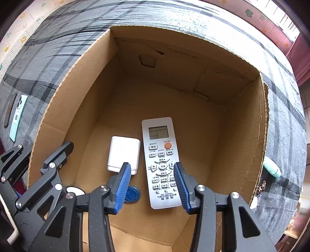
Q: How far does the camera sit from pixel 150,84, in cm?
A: 21 cm
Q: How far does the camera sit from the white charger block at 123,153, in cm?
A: 16 cm
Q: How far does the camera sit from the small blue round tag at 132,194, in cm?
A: 17 cm
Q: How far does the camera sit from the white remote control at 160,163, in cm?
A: 16 cm
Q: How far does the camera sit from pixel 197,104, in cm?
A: 20 cm
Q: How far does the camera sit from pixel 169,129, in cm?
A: 17 cm
